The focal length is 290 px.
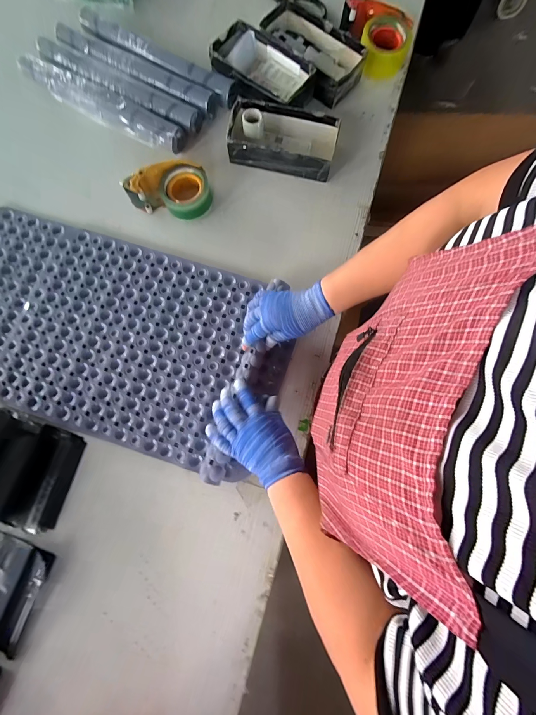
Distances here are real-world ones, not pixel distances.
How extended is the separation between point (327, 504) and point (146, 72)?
91.2cm

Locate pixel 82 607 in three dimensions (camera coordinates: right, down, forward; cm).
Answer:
(-30.0, 40.4, 47.1)

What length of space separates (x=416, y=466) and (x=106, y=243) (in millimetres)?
653

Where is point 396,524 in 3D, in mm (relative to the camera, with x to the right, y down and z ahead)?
(86, 112, 196)

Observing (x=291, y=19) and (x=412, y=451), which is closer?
(x=412, y=451)

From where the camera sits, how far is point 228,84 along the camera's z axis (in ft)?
2.07

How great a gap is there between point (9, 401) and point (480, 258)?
71.1 centimetres

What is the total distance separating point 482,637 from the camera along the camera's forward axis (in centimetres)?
14.6

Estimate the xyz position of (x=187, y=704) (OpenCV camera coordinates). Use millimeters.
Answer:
(-123, 533, 448)

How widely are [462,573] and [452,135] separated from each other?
4.544 feet

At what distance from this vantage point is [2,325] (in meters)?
0.56

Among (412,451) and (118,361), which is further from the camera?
(118,361)

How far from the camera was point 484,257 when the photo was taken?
8.45 inches

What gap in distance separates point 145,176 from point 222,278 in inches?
10.17

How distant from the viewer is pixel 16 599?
0.47m

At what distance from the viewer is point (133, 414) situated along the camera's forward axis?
1.695 feet

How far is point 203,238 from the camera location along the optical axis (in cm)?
60.9

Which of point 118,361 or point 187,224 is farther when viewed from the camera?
point 187,224

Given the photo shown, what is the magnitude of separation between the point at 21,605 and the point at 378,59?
1260 millimetres

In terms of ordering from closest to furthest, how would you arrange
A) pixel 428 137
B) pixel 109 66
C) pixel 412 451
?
pixel 412 451, pixel 109 66, pixel 428 137

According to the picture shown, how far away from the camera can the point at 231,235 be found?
0.60m

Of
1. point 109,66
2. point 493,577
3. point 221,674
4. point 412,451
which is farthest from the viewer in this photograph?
point 109,66

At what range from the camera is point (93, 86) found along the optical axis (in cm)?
63.0
